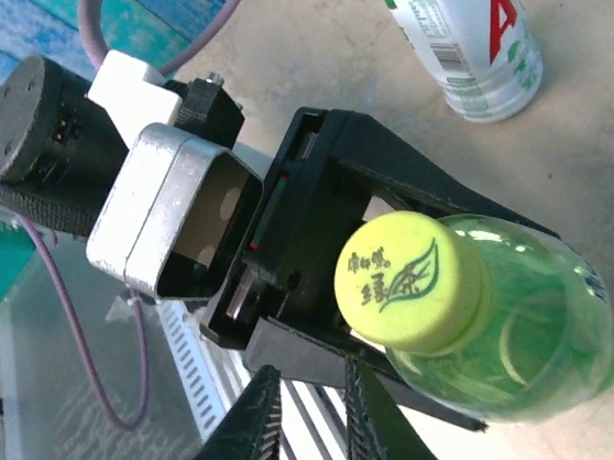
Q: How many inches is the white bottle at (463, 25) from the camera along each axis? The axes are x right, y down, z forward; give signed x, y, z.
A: (3.3, -4.5, 9.1)
